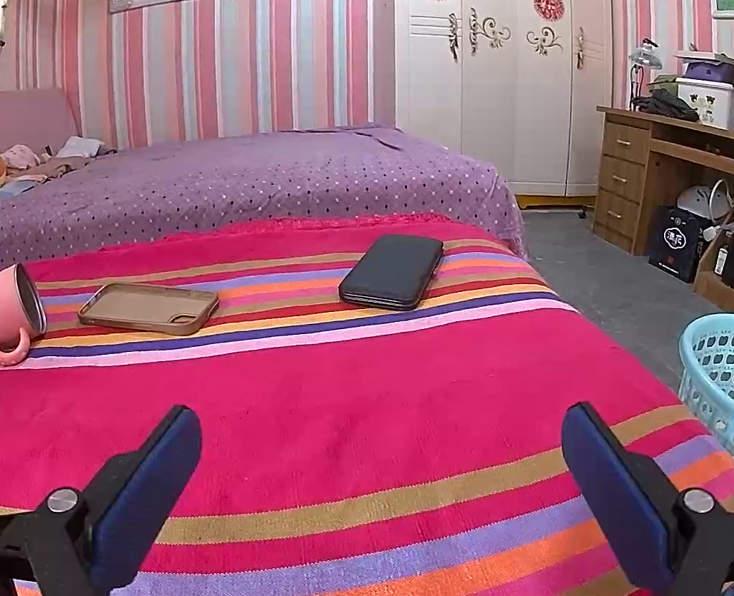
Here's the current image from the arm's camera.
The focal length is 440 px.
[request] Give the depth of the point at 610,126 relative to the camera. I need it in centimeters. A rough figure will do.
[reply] 199 cm
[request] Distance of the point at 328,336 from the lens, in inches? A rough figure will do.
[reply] 15 in
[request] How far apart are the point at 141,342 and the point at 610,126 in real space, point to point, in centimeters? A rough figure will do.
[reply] 242 cm
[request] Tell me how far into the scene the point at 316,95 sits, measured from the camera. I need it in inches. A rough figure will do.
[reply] 110 in
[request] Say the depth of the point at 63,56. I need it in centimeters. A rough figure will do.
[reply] 224 cm
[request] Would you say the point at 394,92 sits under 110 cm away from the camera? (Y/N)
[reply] N
